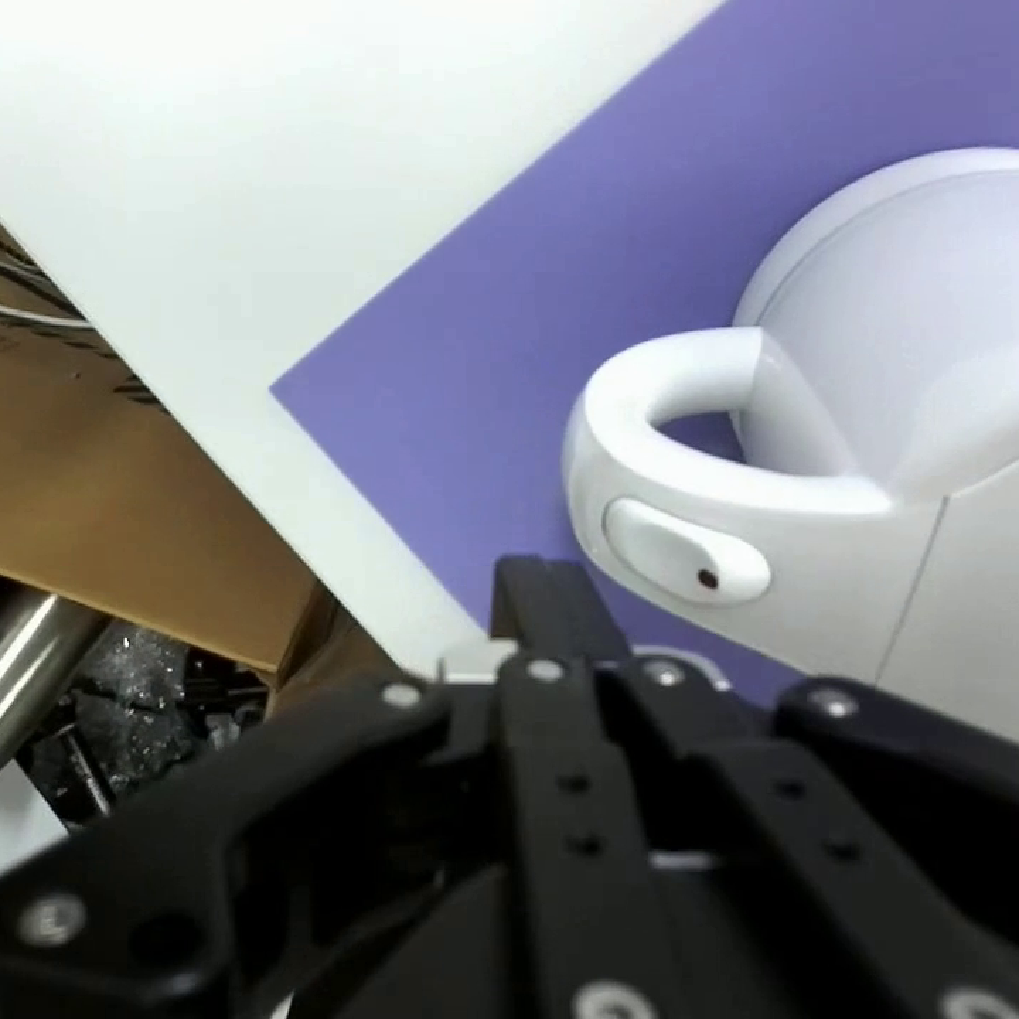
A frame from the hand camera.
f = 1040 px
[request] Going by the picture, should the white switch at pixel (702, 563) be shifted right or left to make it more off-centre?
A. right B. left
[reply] A
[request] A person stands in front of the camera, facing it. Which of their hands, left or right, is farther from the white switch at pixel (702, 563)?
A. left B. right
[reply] B
